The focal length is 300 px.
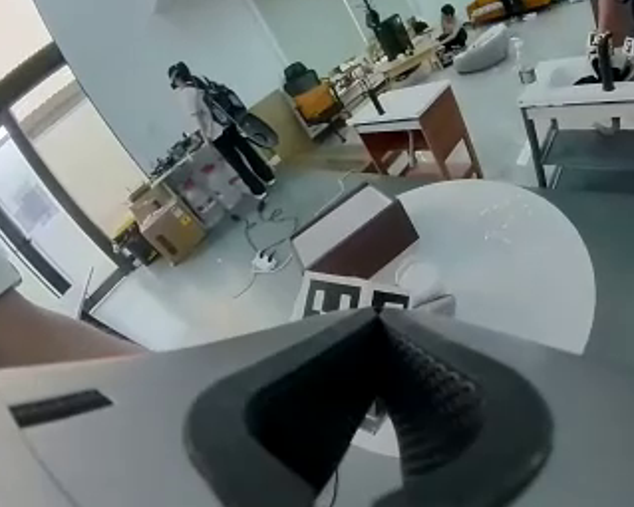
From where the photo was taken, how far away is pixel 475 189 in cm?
52.0

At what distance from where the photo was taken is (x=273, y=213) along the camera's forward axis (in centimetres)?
274.7

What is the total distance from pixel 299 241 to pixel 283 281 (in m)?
1.41

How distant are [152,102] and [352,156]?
2.59 meters

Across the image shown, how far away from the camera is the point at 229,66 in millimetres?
3480

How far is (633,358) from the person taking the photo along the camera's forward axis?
0.60 m

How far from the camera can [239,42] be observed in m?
3.40

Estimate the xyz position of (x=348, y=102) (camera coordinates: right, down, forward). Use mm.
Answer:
(430, -2288, 4176)

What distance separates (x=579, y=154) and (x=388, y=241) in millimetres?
1186

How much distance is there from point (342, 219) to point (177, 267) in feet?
9.51

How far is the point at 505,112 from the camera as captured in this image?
7.131 feet

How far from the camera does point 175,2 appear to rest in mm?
2857

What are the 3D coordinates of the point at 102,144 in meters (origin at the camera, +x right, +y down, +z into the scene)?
(-2.718, -1.157, 3.302)

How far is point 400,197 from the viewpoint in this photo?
2.110ft

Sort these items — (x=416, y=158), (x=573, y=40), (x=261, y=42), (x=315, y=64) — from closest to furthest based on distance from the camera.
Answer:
(x=416, y=158), (x=573, y=40), (x=261, y=42), (x=315, y=64)

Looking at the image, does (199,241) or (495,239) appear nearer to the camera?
(495,239)

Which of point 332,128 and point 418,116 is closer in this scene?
point 418,116

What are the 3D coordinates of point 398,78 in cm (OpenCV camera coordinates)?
(121.8, -270.7, 401.0)

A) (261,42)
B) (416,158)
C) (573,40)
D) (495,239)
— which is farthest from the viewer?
(261,42)

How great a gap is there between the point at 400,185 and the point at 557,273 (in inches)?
64.41

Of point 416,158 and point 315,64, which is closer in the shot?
point 416,158

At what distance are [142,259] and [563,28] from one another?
6353 mm

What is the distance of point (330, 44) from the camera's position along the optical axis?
4.08 m
